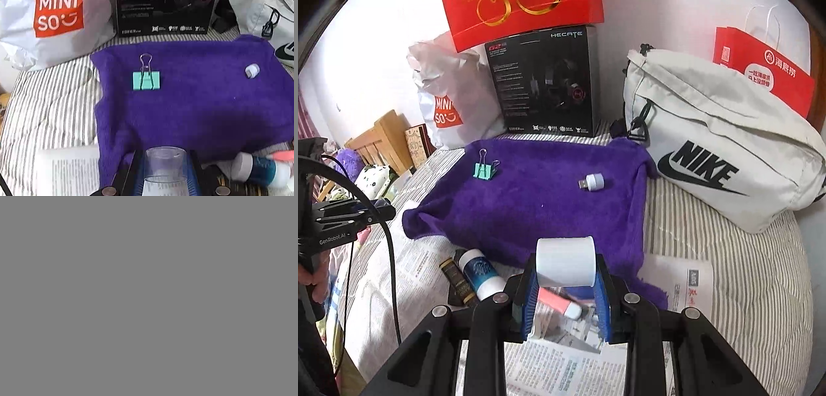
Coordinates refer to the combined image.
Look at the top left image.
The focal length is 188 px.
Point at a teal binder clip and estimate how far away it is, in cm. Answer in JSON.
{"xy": [146, 79], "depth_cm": 28.9}
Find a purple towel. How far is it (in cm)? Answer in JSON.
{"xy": [198, 97], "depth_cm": 29.1}
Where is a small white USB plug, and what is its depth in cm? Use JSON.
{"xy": [252, 70], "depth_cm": 32.1}
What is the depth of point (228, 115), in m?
0.274
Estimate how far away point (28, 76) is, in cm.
30.6
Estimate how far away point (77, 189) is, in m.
0.194
